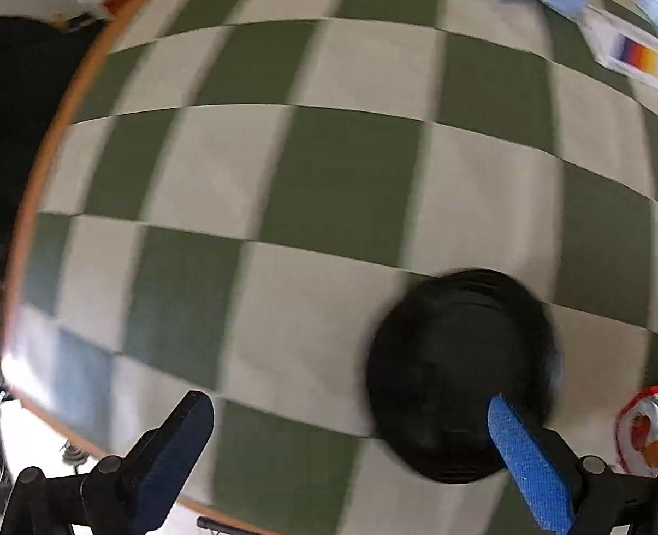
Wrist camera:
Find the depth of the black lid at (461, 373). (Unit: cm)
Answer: 12.2
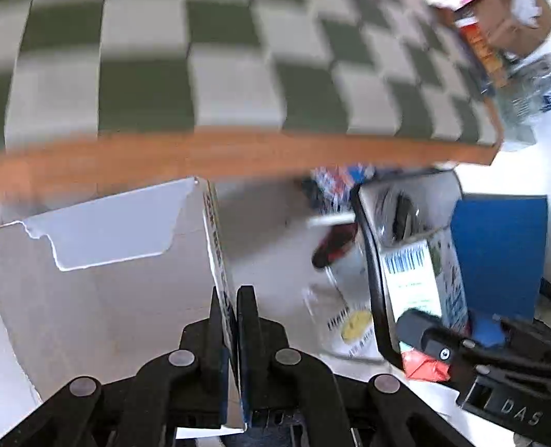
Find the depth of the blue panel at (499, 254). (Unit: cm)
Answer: 60.8
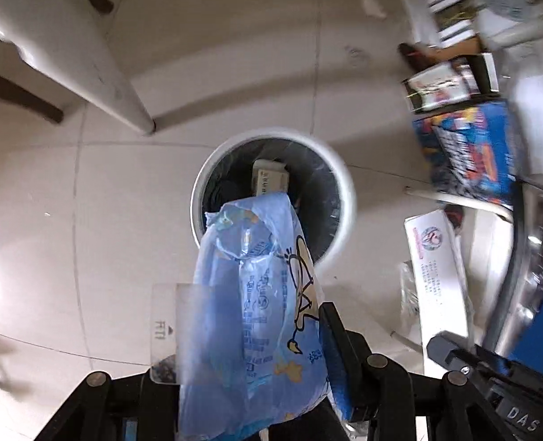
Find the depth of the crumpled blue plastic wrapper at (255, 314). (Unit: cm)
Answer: 9.4
